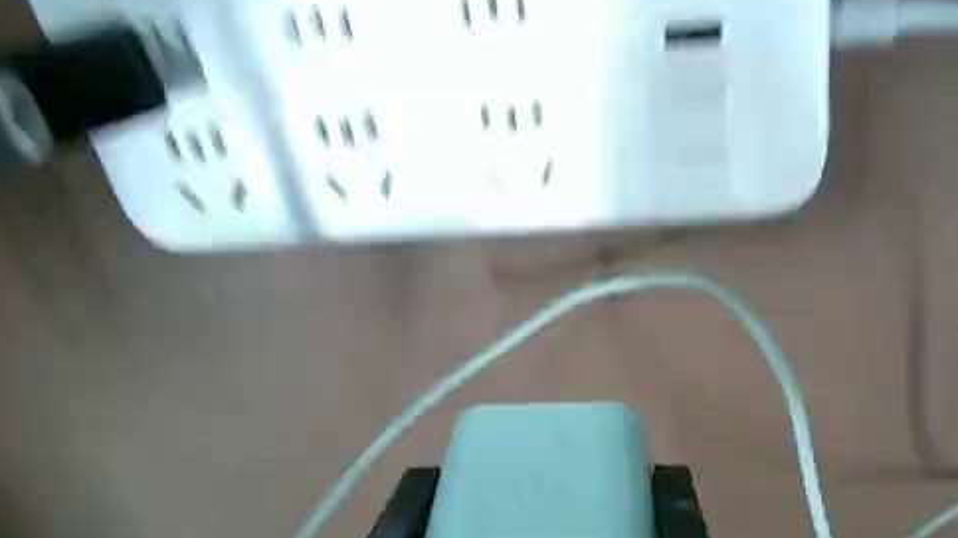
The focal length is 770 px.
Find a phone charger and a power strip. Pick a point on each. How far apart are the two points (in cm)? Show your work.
Phone charger: at (537, 533), depth: about 12.2 cm
Power strip: at (454, 30), depth: about 17.2 cm
Difference across the image: about 9.6 cm
Depth difference = 17.2 - 12.2 = 5.0 cm
Distance = sqrt(difference across the image^2 + depth difference^2) = sqrt(9.6^2 + 5.0^2) = 10.8 cm
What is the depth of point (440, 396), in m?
0.259
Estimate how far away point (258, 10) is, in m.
0.174
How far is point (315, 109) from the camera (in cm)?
18.4
